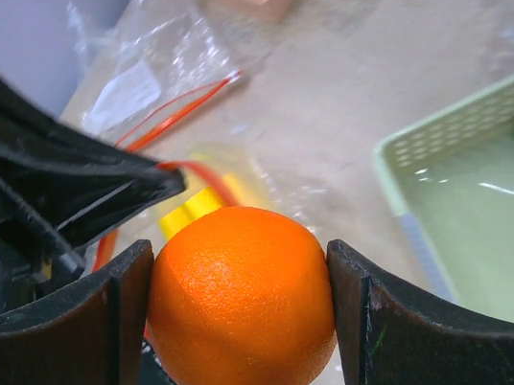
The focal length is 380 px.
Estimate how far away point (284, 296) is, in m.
0.116
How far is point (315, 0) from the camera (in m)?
0.463
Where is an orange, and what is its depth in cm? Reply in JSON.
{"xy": [243, 336], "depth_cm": 11.1}
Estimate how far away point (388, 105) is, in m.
0.397
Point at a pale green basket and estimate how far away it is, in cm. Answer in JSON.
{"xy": [485, 115], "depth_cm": 32.3}
